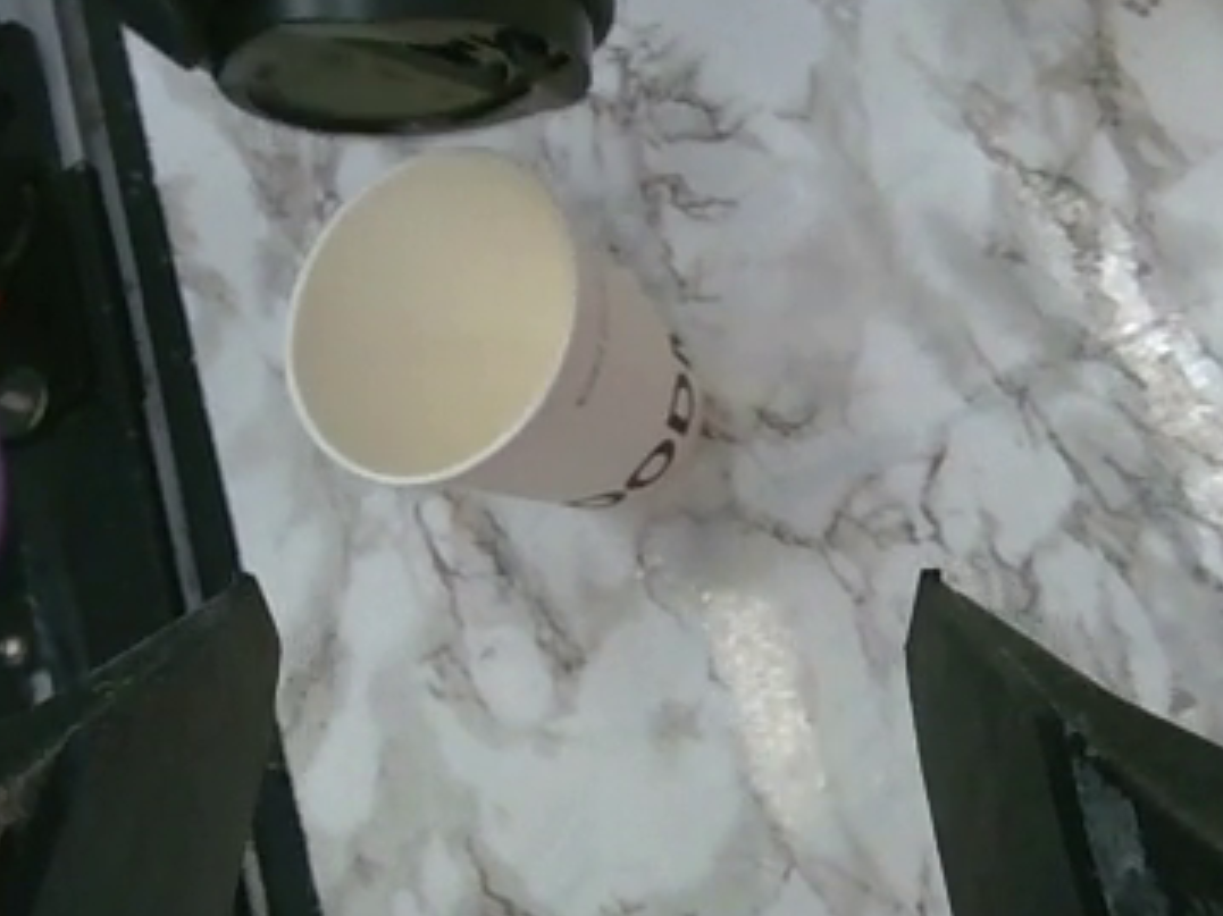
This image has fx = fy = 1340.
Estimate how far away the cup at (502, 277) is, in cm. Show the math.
Real size ≈ 8.1 cm
Edges: (480, 488), (515, 163)
Size in pixels = sqrt((515 - 480)^2 + (488 - 163)^2) = 327 px
Distance from the camera = focal length * real size / size in pixels = 1340 * 8.1 / 327 = 33.2 cm
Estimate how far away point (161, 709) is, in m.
0.115
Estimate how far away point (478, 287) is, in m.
0.340
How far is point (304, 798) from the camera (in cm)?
45.3
